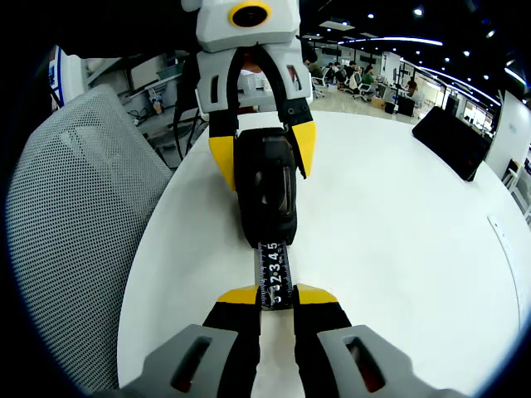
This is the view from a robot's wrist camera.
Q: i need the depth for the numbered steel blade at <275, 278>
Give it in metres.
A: 0.123 m.
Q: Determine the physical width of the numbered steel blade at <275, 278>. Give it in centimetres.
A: 2.2 cm.
